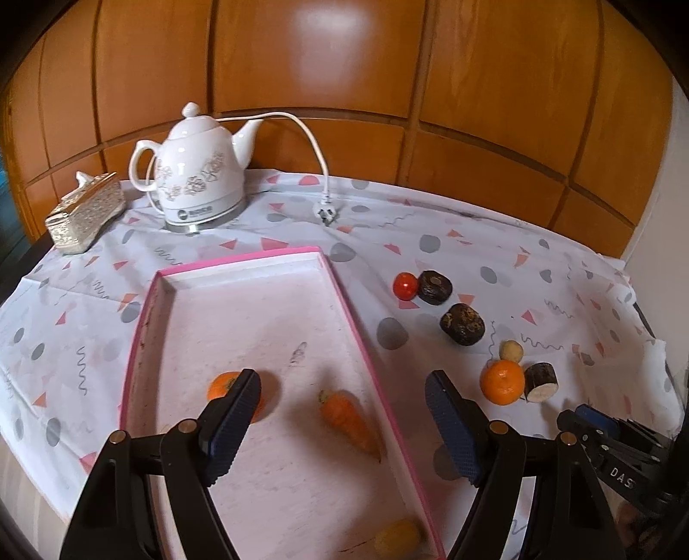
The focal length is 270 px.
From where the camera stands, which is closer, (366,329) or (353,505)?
(353,505)

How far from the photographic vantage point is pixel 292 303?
257mm

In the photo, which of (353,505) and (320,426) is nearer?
(353,505)

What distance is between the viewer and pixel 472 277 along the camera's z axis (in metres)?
0.33

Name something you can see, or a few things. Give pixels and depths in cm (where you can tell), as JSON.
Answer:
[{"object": "pink tray", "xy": [142, 327], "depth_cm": 18.9}, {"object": "carrot", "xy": [349, 420], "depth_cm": 16.4}, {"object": "small orange", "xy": [224, 387]}, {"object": "yellowish fruit", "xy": [398, 536]}]

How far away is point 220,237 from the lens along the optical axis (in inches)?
13.20

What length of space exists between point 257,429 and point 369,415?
8.2 centimetres

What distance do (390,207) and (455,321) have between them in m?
0.26

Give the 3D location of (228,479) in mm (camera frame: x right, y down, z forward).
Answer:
(-76, 120, 135)

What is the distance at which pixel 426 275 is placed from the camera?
0.926 feet

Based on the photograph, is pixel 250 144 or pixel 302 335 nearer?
pixel 302 335

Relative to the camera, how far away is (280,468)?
0.484 feet

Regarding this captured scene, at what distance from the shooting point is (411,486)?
0.13 metres

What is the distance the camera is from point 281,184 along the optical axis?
0.43 meters

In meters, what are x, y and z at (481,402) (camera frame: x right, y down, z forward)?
(0.122, 0.090, 0.197)

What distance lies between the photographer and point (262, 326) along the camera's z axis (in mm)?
233

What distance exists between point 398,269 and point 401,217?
0.14 m

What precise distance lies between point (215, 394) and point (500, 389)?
217 mm
